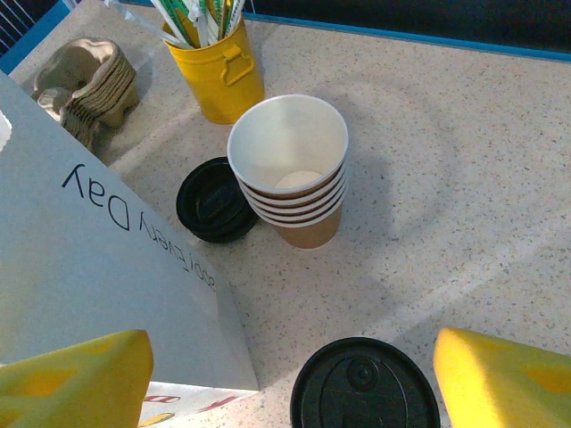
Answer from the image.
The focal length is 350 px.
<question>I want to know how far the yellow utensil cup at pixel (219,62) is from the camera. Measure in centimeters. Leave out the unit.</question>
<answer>37.7</answer>
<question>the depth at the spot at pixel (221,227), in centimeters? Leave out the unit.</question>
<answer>34.8</answer>
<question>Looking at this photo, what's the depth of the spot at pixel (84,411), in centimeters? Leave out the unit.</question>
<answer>6.5</answer>
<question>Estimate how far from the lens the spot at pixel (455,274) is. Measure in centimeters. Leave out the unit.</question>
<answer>32.4</answer>
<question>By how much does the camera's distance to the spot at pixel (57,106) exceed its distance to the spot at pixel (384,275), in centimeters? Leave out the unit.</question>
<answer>7.9</answer>
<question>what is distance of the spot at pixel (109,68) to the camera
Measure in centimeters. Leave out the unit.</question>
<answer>42.9</answer>
